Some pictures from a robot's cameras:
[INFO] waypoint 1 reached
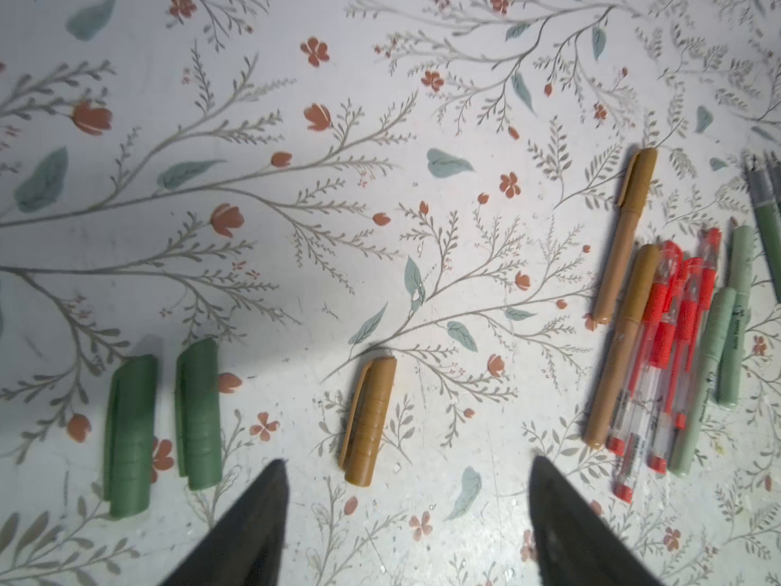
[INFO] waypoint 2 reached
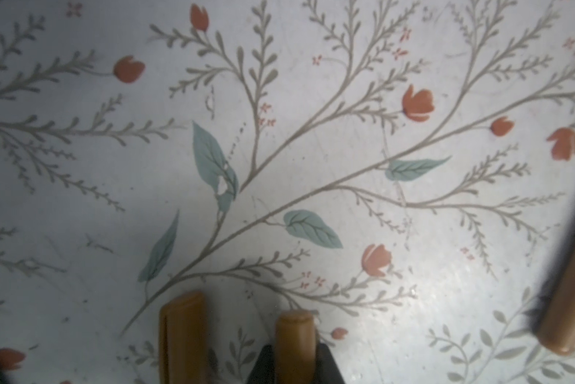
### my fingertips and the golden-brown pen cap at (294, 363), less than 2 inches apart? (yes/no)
yes

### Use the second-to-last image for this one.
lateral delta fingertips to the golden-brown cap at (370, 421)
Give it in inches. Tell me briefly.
Best guess: 0.7 inches to the left.

